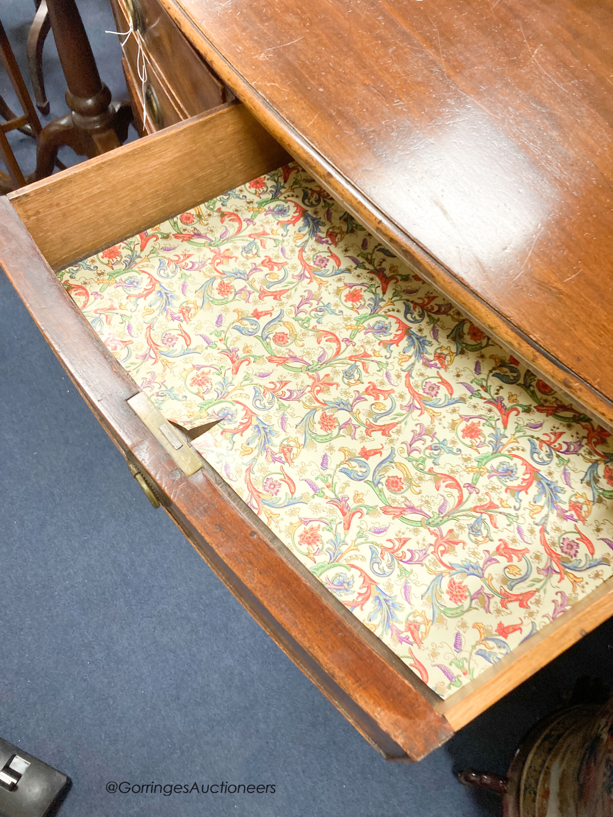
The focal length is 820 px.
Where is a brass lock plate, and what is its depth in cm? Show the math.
Position in the image: (166, 434)
Edge pixels: (134, 395), (196, 471)
Size in the image = sqrt((196 - 134)^2 + (471 - 395)^2) = 98 px
Real size ≈ 7.0 cm
Depth = focal length * real size / size in the image = 820 * 7.0 / 98 = 58.6 cm
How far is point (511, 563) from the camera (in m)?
0.693
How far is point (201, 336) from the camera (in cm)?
79.0
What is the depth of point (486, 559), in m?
0.695
